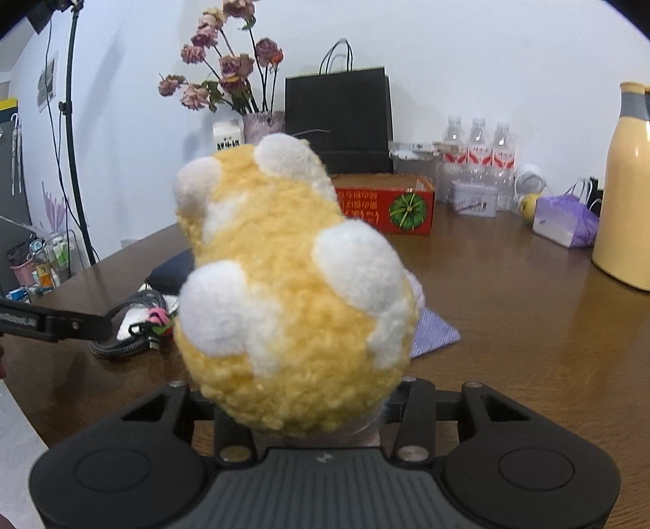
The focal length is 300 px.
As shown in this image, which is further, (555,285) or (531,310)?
(555,285)

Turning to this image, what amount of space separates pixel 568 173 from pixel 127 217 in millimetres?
1640

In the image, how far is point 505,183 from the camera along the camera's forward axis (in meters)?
0.593

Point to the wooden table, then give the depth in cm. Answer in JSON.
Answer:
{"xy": [508, 326], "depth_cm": 22.9}

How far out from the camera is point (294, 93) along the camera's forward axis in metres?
0.609

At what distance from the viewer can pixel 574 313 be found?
0.233 metres

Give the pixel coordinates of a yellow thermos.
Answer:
(628,187)

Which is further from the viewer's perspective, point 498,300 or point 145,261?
point 145,261

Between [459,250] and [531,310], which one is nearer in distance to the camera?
[531,310]

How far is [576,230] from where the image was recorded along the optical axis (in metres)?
0.380

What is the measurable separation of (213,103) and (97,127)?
3.068ft

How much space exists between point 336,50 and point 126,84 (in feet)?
2.999

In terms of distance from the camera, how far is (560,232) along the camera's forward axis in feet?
1.341

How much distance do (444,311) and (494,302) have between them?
61 millimetres

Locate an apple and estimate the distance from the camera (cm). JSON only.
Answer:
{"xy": [528, 206], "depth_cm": 49.2}

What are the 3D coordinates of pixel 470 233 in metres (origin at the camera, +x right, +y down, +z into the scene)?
(0.240, -0.100, 0.454)

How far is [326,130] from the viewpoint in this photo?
627mm

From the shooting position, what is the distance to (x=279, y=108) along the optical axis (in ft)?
2.409

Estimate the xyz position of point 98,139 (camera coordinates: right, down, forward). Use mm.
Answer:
(-1085, -738, 997)

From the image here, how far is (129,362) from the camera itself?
20.8 cm
